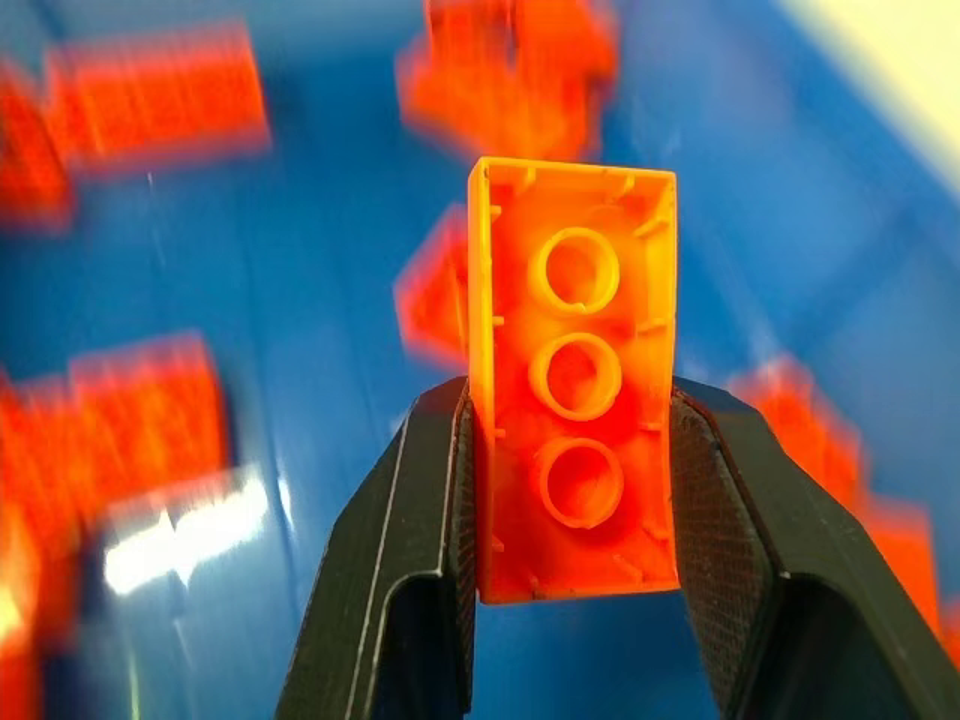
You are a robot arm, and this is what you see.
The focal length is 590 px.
- object width the orange block at (x=572, y=240): 0.03 m
- distance from camera to the orange block at (x=572, y=240): 0.09 m
- the orange block at (x=572, y=240) measured length: 0.06 m
